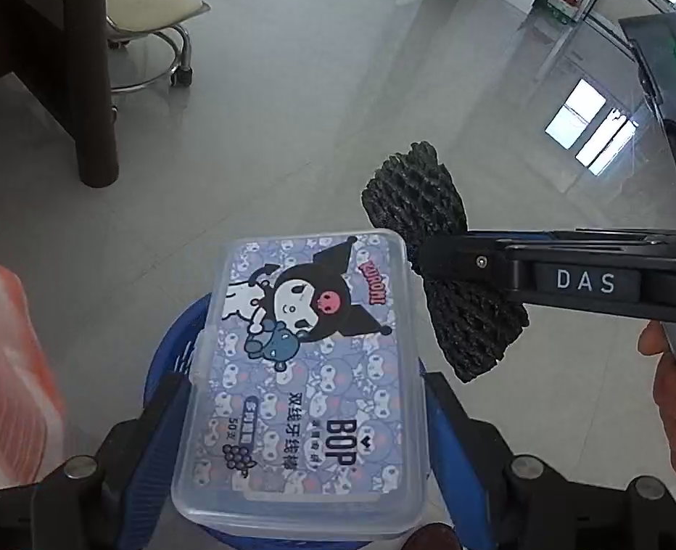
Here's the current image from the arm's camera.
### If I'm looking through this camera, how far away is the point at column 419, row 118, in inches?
45.1 inches.

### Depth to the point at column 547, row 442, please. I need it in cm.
71.5 centimeters.

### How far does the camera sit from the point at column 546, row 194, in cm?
117.9 centimeters.

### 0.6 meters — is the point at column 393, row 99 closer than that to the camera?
Nope.

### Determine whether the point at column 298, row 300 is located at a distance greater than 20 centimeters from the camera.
Nope.

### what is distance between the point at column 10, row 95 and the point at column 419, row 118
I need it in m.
1.024 meters.

